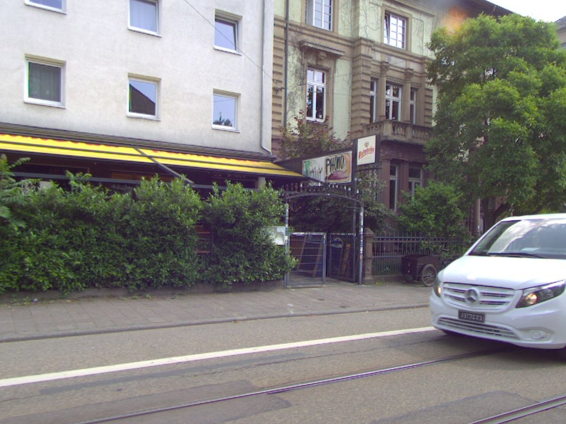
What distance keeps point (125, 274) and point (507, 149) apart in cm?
1231

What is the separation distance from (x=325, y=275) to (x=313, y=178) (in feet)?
10.5

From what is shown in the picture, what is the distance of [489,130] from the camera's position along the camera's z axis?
50.2 ft

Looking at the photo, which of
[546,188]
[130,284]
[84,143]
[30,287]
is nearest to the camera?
[30,287]

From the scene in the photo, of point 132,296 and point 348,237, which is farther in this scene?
point 348,237

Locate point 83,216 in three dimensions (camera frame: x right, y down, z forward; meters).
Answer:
(-4.20, 0.08, 9.55)

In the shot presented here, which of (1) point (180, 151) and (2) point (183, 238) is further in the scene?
(1) point (180, 151)

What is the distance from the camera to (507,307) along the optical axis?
6377 millimetres

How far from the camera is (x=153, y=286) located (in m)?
10.3

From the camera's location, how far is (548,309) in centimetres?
608

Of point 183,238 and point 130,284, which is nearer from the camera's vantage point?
point 130,284

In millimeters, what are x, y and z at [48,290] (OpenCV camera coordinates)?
(-4742, 1524, 9108)

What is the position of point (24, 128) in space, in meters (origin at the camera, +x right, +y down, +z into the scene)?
(-7.63, -2.38, 13.47)

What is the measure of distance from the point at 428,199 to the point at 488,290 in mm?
9210

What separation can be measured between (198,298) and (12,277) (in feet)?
12.0

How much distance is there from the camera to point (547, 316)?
608 cm

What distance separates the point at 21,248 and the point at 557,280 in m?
9.00

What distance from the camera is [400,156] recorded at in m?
20.7

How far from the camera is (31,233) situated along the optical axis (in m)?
8.84

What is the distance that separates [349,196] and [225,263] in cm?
449

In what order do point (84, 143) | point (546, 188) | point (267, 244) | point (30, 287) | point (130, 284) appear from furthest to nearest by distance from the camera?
point (546, 188) → point (84, 143) → point (267, 244) → point (130, 284) → point (30, 287)

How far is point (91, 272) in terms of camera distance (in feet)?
31.0

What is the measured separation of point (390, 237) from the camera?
16.4 metres
